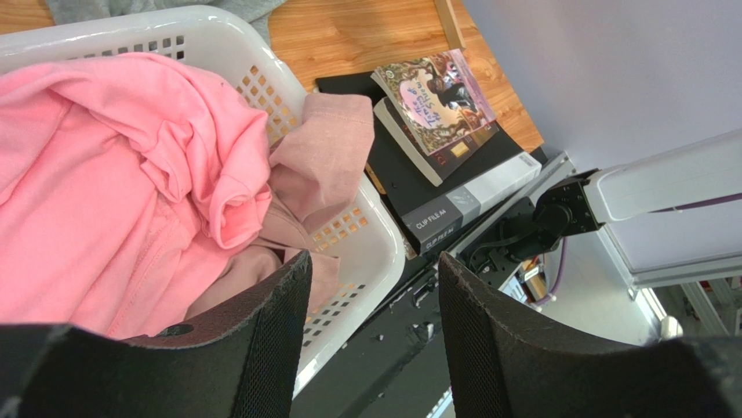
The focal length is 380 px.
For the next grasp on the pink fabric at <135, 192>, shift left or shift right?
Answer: left
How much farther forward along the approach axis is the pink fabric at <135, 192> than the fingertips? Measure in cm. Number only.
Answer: 8.1
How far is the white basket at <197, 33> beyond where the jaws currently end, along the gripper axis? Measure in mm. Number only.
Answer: 203
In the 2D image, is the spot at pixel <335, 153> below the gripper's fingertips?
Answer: no
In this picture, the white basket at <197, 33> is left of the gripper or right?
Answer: left
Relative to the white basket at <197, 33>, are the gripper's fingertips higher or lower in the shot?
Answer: lower
